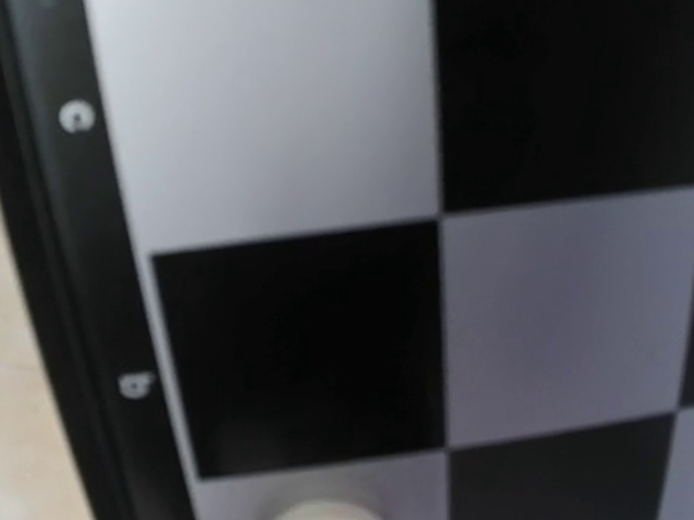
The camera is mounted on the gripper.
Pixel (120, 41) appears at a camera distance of 0.071 m.
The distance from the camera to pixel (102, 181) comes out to 0.077 m.
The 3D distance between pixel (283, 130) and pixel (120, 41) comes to 0.018 m.
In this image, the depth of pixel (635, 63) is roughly 0.078 m.
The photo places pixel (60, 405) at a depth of 0.088 m.
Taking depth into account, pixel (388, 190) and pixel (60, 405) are 0.046 m apart.
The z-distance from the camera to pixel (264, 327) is 0.086 m.
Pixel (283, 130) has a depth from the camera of 0.077 m.
